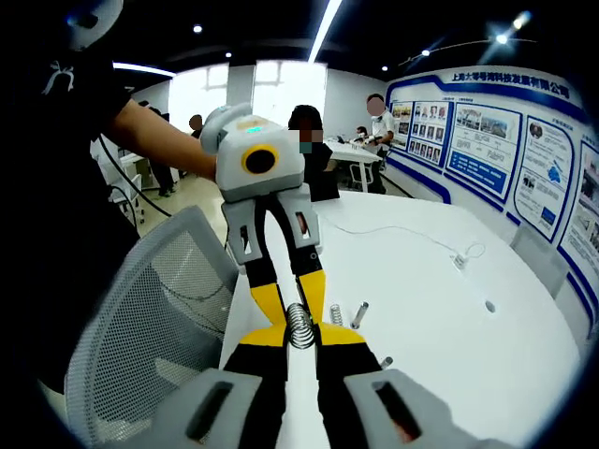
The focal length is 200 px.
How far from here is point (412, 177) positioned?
3.166 m

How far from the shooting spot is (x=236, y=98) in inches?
144.19

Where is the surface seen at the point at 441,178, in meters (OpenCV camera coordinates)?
(2.083, -0.801, 2.356)

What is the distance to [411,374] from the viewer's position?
20.6cm

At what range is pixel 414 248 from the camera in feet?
1.665

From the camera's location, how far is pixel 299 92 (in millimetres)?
3699

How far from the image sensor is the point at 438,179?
2421 millimetres

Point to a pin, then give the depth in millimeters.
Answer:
(357, 315), 277 millimeters

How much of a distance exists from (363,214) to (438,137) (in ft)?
9.297

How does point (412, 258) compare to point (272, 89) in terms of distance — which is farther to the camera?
point (272, 89)

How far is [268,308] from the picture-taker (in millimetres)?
138

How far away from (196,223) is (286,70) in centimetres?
480.6

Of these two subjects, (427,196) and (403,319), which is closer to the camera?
(403,319)

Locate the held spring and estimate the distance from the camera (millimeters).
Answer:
(299, 325), 118 millimeters

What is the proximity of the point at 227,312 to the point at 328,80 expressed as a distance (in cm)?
490.3

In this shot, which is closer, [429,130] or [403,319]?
[403,319]

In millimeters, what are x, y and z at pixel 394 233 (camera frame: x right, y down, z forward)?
(287, 6, 571)

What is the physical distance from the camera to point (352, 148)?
2.552 meters

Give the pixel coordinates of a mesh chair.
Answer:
[158,326]

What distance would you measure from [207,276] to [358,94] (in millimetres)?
4992
